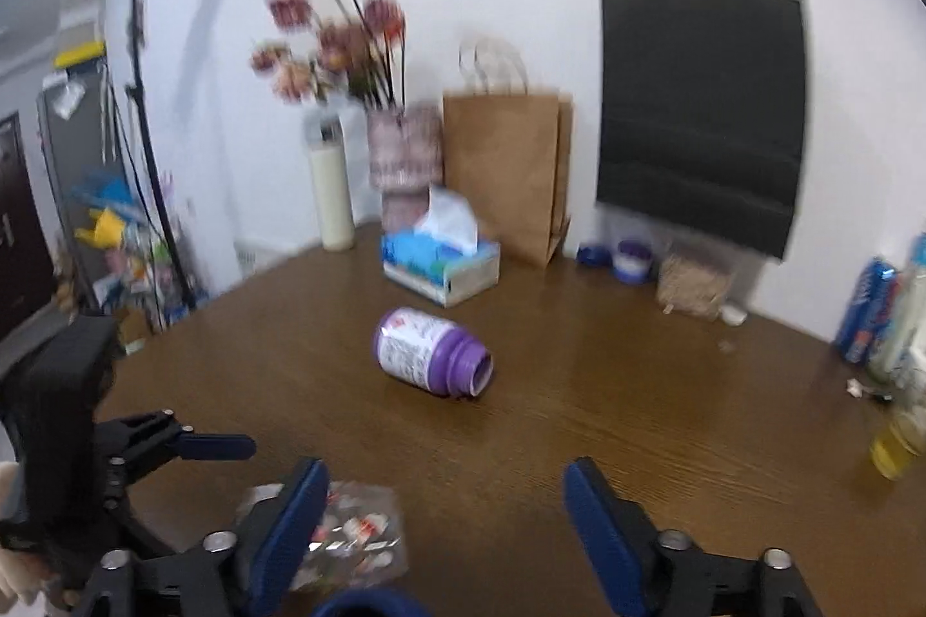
So between the tissue box located at <429, 267> and the brown paper bag located at <508, 142>, which one is the smaller item in reality?
The tissue box

What is the depth of the purple bottle located at <433, 354> relative to the brown paper bag located at <508, 142>, as seen from the camera: closer or farther?
Closer

Considering the gripper fingers open to 0.1 meters, is the purple bottle located at <433, 354> too wide to fit between them? Return a boolean.
False

If the brown paper bag located at <508, 142> had to go to where the tissue box located at <429, 267> is, what would the move be in the camera's left/right, up/down and forward/back directions? Report lengths in meters. Roughly is fine.
0.11 meters left, 0.21 meters down, 0.04 meters back

